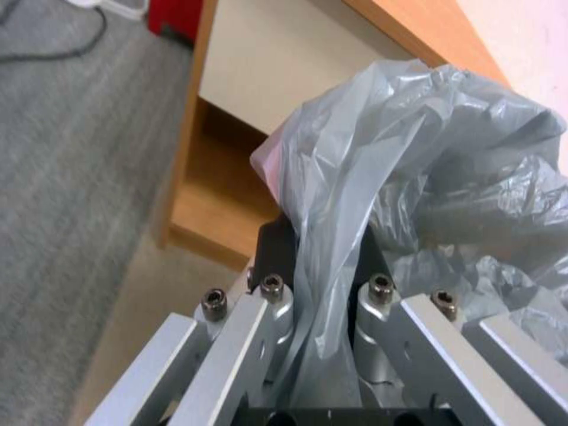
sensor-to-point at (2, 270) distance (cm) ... 40.8
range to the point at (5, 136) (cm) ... 49.0
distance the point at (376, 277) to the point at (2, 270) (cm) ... 53.8
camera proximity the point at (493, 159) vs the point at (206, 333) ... point at (206, 333)
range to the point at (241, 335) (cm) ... 7.6
